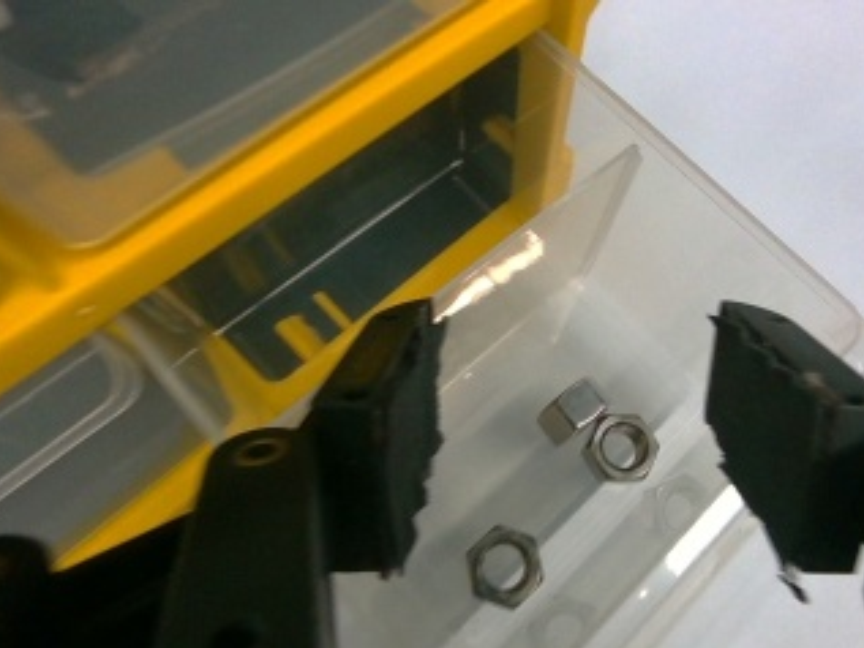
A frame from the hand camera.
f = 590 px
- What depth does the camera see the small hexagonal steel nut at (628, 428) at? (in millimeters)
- The small hexagonal steel nut at (628, 428) sits about 194 mm away.
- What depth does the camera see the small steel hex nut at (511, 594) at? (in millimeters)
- The small steel hex nut at (511, 594) sits about 166 mm away.
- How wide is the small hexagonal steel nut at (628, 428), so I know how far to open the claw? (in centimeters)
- Maybe 2.3 cm.
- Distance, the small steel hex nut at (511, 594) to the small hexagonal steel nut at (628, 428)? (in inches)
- Roughly 2.5 in.
